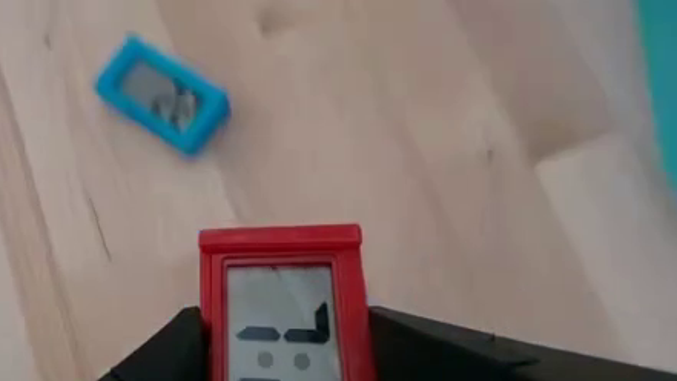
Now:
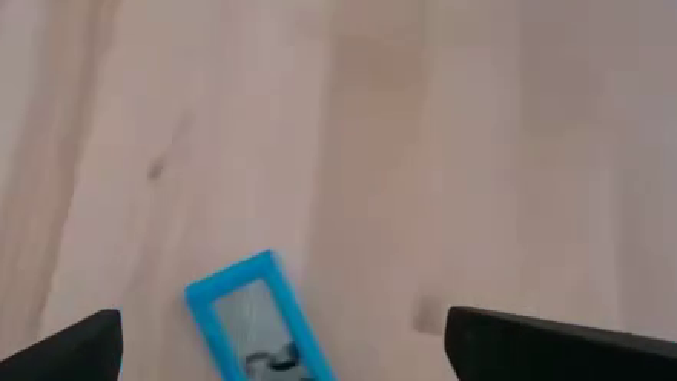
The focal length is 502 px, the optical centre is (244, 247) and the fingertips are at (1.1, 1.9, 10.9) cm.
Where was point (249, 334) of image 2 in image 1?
[147, 91]
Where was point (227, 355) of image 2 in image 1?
[141, 111]
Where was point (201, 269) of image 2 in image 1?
[98, 69]
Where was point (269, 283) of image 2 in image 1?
[147, 60]
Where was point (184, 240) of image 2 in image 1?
[88, 69]
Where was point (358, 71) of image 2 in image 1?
out of view
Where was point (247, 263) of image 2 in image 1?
[124, 52]
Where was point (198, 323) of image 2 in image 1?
[116, 106]
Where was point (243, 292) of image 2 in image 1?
[133, 72]
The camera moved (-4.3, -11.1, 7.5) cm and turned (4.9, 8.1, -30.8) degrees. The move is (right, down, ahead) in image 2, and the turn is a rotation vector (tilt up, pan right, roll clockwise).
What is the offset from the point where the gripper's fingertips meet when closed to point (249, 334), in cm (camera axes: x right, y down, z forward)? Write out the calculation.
Same point in image 1: (147, 91)
Lens distortion: small
Without the rotation = (147, 91) rotated by (-4.9, -8.1, 30.8) degrees = (162, 86)
Shift in y = 86 - 334 = -248 px
Pixels from centre = 86 - 247 = -161 px
Depth = (focal length * move down - pixels from centre * move ahead) / shift = (502 * (-11.1) - (-161) * 7.5) / (-248) = (-5572.2 - (-1207.5)) / (-248) = -4364.7 / (-248) = 17.6 cm
Right of the camera = (x - centre x) * depth / focal length = (249 - 244) * 17.6 / 502 = 0.2 cm
Down from the camera = (y - centre y) * depth / focal length = (334 - 247) * 17.6 / 502 = 3.1 cm
Offset = (right, down, depth) - fingertips = (0.2, 3.1, 17.6) - (1.1, 1.9, 10.9) = (-0.9, 1.2, 6.7) cm
Would the fingertips close on that exact spot? no
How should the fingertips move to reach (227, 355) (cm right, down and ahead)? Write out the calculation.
Same point in image 1: (141, 111)
Lens distortion: small
Without the rotation = (141, 111) rotated by (-4.9, -8.1, 30.8) degrees = (146, 99)
Shift in y = 99 - 355 = -256 px
Pixels from centre = 99 - 247 = -148 px
Depth = (focal length * move down - pixels from centre * move ahead) / shift = (502 * (-11.1) - (-148) * 7.5) / (-256) = (-5572.2 - (-1110)) / (-256) = -4462.2 / (-256) = 17.4 cm
Right of the camera = (x - centre x) * depth / focal length = (227 - 244) * 17.4 / 502 = -0.6 cm
Down from the camera = (y - centre y) * depth / focal length = (355 - 247) * 17.4 / 502 = 3.7 cm
Offset = (right, down, depth) - fingertips = (-0.6, 3.7, 17.4) - (1.1, 1.9, 10.9) = (-1.7, 1.8, 6.5) cm
Would the fingertips close on that exact spot? no
